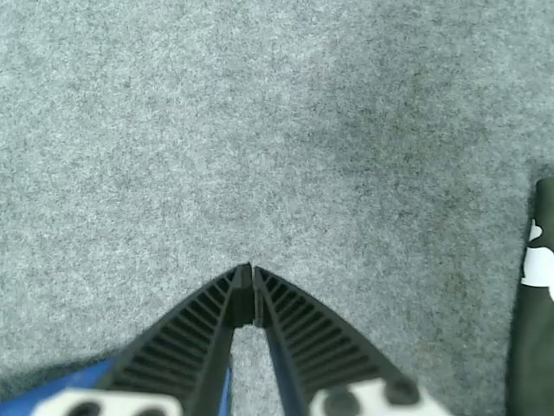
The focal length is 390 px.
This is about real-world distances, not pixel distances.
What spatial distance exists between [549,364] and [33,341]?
319 mm

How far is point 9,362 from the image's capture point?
0.849ft

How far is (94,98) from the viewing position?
10.22 inches

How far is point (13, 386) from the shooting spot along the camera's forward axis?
0.847 ft

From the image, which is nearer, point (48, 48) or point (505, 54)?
point (505, 54)

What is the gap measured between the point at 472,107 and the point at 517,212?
69mm

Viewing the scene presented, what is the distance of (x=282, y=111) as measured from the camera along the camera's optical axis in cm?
24.8

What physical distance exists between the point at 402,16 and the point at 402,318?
0.608 feet

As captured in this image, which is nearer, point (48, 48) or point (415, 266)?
point (415, 266)

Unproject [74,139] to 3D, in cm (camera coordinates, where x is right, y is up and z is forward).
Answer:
(-13.4, 4.6, 26.0)

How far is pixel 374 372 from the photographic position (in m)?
0.081

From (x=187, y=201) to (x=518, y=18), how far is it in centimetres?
23.2

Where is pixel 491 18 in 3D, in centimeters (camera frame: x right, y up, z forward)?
(13.1, 11.6, 23.8)

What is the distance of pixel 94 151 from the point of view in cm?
25.9

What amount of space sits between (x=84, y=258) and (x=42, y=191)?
2.09 inches

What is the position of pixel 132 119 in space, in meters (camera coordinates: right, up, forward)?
(-0.093, 0.059, 0.257)

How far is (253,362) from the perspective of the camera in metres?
0.244

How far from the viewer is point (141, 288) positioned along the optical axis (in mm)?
253

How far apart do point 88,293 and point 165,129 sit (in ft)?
0.388

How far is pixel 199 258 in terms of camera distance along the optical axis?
0.818 ft
